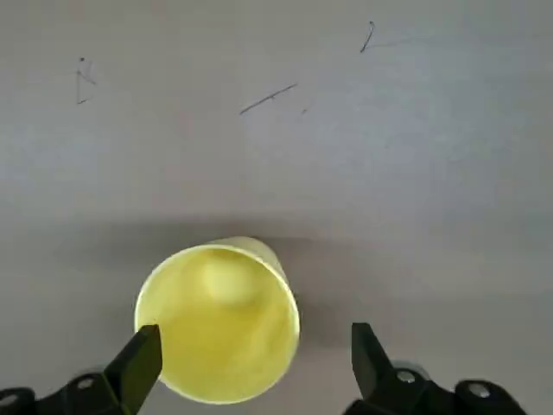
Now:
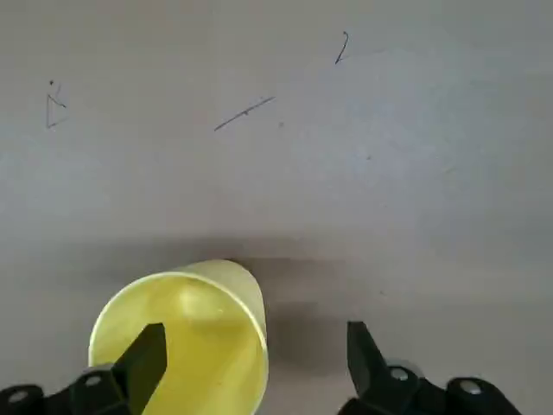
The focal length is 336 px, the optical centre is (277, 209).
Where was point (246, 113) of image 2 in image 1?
[272, 98]
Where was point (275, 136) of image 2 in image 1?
[297, 122]
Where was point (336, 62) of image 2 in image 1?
[361, 51]
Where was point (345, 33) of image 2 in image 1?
[371, 22]
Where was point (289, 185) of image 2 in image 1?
[308, 170]
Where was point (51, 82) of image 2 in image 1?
[82, 59]
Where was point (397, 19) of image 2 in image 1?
[421, 12]
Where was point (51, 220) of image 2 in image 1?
[79, 194]
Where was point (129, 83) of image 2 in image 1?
[157, 63]
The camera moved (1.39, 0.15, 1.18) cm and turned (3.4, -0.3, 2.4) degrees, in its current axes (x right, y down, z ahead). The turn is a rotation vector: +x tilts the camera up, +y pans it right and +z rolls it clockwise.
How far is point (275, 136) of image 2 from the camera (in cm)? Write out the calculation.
Match in image 1: (297, 122)
Lens distortion: small
Corrected for the turn = (297, 122) rotated by (-3.4, 0.3, -2.4) degrees = (295, 142)
Parallax in x = 295 - 275 = 20 px
Pixels from centre = 295 - 277 = 18 px
Depth = (focal length · move right - pixels from centre · move ahead) / parallax = (336 · 1.39 - 18 · 1.18) / 20 = (467.04 - 21.24) / 20 = 445.8 / 20 = 22.3 cm
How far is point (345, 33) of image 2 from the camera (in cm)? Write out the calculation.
Match in image 1: (371, 22)
Lens distortion: small
Corrected for the turn = (371, 22) rotated by (-3.4, 0.3, -2.4) degrees = (363, 43)
Parallax in x = 363 - 345 = 18 px
Pixels from centre = 363 - 277 = 86 px
Depth = (focal length · move right - pixels from centre · move ahead) / parallax = (336 · 1.39 - 86 · 1.18) / 18 = (467.04 - 101.48) / 18 = 365.56 / 18 = 20.3 cm
